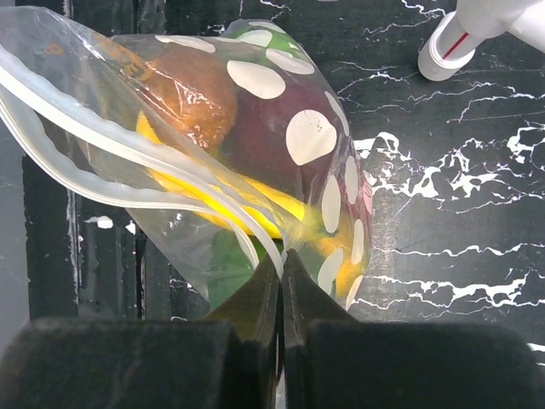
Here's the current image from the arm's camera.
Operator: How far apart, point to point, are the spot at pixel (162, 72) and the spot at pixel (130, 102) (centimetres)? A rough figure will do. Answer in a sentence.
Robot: The vector from the spot at pixel (162, 72) to the spot at pixel (130, 102) has a length of 2cm.
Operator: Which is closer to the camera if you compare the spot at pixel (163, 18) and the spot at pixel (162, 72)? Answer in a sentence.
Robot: Of the spot at pixel (163, 18) and the spot at pixel (162, 72), the lower depth value goes to the spot at pixel (162, 72).
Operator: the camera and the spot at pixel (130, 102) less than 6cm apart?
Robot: No
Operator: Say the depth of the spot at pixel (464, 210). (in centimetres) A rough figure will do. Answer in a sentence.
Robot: The spot at pixel (464, 210) appears at a camera distance of 32cm.
